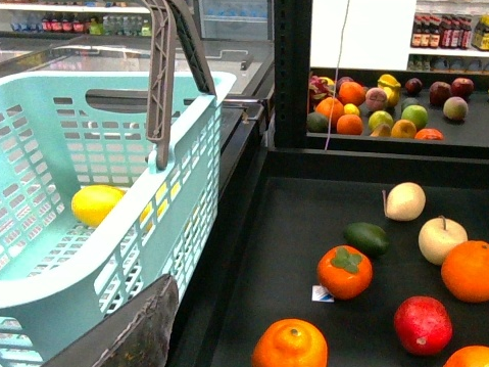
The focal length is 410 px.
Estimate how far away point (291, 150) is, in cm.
97.2
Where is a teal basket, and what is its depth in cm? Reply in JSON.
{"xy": [130, 251], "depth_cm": 27.1}
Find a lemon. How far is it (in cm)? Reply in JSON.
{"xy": [98, 205], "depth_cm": 52.0}
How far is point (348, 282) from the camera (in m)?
0.620
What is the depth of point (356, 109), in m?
1.313
